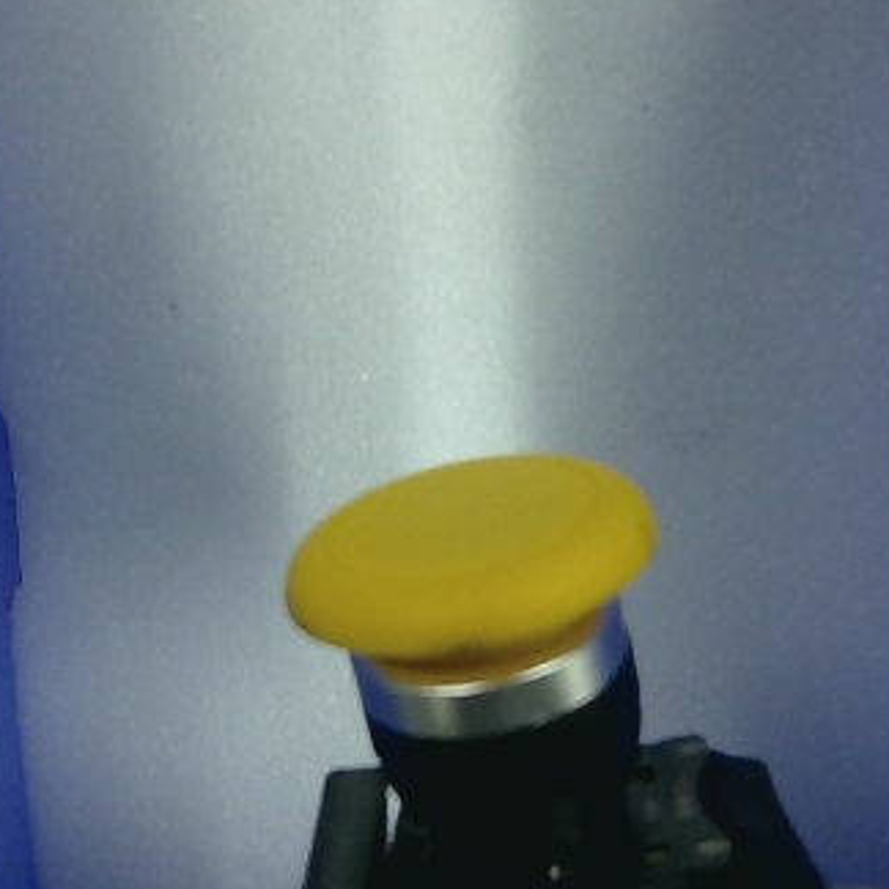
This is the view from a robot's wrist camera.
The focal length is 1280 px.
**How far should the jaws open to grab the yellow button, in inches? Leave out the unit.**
1.6

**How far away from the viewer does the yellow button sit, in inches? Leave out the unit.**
5.3

